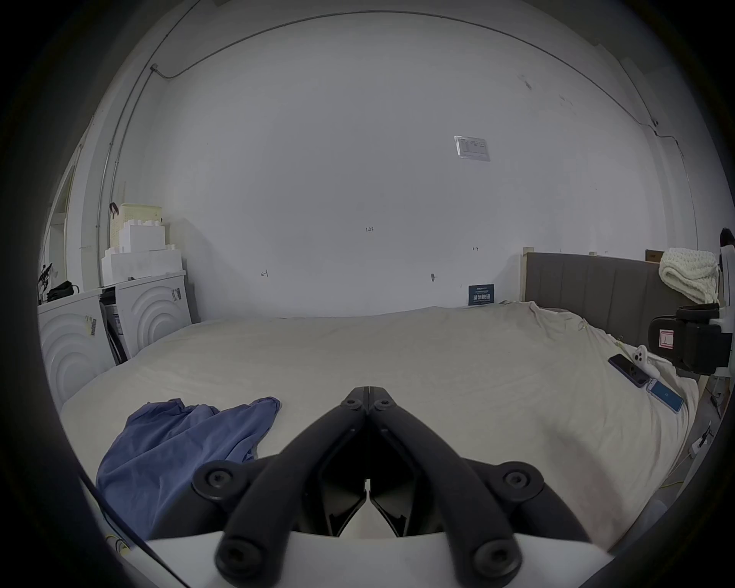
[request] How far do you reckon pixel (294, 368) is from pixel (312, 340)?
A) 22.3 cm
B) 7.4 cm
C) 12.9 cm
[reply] A
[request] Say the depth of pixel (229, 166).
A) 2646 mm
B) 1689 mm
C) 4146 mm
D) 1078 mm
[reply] D
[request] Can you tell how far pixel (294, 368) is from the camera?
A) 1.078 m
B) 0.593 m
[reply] B
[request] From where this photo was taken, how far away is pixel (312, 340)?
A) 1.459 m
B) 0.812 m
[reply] B
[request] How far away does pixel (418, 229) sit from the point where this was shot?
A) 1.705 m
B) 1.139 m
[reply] B
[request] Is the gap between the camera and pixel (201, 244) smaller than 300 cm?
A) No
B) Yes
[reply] B
